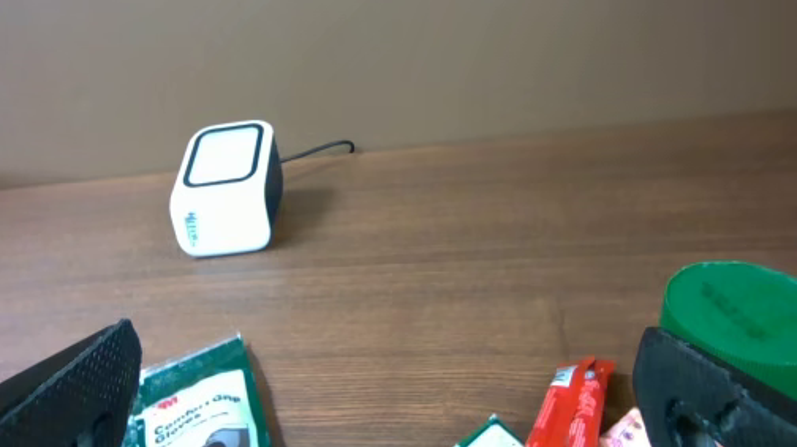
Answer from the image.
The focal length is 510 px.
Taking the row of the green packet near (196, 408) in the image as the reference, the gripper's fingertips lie above it.
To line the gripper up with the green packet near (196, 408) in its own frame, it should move 4.3 inches to the left and 7.0 inches down.
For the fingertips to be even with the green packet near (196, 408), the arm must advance 5.3 inches.
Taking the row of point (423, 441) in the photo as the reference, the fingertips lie above it.
